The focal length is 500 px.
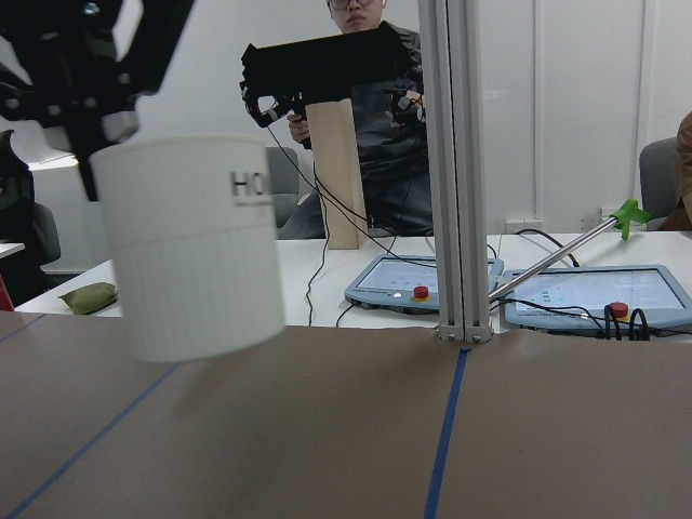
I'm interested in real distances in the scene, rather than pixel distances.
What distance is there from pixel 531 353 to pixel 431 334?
133mm

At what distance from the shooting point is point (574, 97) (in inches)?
87.44

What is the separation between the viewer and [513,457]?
473 mm

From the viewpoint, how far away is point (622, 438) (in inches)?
18.79

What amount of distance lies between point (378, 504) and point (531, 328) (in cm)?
49.4

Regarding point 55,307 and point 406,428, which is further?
point 55,307

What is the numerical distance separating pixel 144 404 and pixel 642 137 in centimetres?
233.0

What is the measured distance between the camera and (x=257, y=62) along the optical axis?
1266 mm

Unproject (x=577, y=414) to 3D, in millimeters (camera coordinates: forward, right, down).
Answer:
(515, 238, 162)

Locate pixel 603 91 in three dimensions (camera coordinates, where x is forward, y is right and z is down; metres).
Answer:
(2.180, 1.121, -0.728)

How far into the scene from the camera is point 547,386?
56.3 centimetres

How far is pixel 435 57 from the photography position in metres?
0.54

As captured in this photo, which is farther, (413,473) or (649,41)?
(649,41)

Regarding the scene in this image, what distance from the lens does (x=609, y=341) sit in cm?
62.7

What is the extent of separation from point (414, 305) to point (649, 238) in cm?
62.7

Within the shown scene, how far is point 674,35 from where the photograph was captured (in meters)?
2.03

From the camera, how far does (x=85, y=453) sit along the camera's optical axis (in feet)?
1.84

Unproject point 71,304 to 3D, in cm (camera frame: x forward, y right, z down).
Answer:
(119.2, -65.7, 11.1)

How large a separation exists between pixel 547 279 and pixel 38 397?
879 millimetres

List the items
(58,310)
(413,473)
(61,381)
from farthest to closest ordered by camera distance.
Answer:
(58,310) > (61,381) > (413,473)

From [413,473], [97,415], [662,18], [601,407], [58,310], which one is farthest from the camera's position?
[662,18]

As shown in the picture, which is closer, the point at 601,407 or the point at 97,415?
the point at 601,407

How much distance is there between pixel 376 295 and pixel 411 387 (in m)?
0.42
